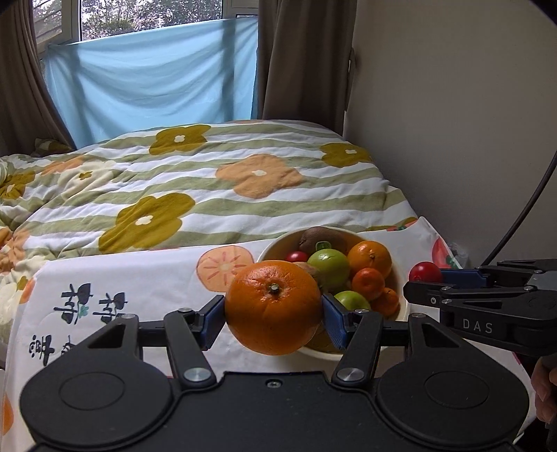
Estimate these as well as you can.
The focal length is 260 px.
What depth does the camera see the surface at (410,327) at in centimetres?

8.6

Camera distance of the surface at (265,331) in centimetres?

12.3

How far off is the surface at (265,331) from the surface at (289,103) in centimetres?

145.2

